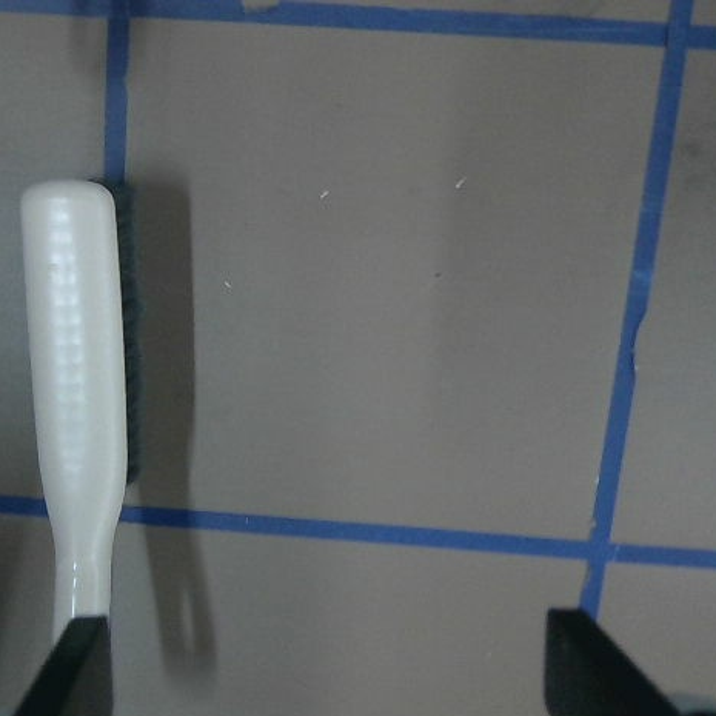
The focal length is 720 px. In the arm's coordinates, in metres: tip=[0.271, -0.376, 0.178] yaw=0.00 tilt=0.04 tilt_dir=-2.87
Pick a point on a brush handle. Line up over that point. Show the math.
Brush handle: pixel (70, 216)
Going straight down, the gripper lands at: (316, 444)
Gap right in the picture ≈ -0.095 m
Gap up in the picture ≈ 0.106 m
Picture right, in the arm's axes = (cos(yaw), sin(yaw)) = (cos(0.00), sin(0.00)) = (1.000, 0.000)
Picture up, in the arm's axes = (-sin(yaw), cos(yaw)) = (0.000, 1.000)
Move = gap right × picture right + gap up × picture up = -0.095 × (1.000, 0.000) + 0.106 × (0.000, 1.000) = (-0.095, 0.106) m
Target = tip + move = (0.271, -0.376) + (-0.095, 0.106) = (0.176, -0.270) m
Distance to move = √((-0.095)² + 0.106²) = 0.142 m
Lined up already (within 0.02 m)? 0.142 ≥ 0.02, so no
